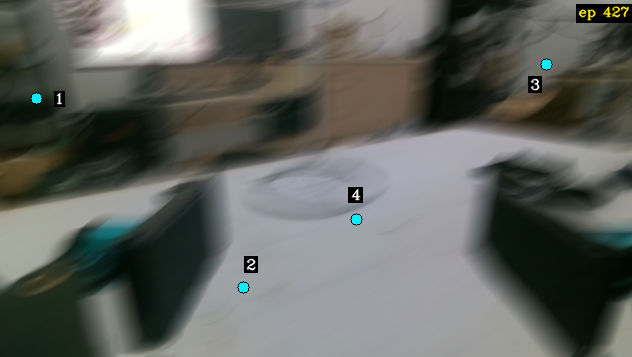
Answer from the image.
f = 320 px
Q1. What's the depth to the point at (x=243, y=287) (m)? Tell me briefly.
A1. Estimated at 0.21 meters.

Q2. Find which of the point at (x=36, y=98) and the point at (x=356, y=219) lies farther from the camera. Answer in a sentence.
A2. The point at (x=36, y=98) is more distant.

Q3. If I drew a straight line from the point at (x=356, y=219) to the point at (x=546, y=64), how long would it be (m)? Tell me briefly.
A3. 5.42 meters

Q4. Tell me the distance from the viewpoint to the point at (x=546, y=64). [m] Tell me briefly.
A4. Roughly 4.42 meters.

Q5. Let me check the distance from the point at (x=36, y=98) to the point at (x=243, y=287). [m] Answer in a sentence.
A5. That's roughly 2.82 meters.

